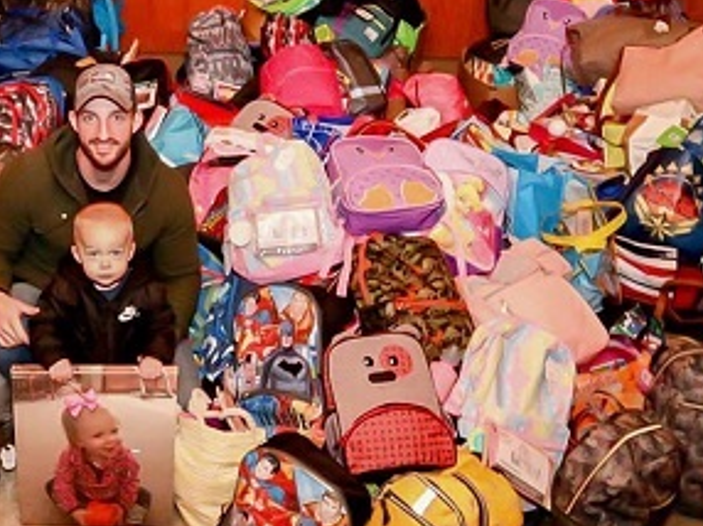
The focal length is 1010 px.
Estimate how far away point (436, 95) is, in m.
4.500
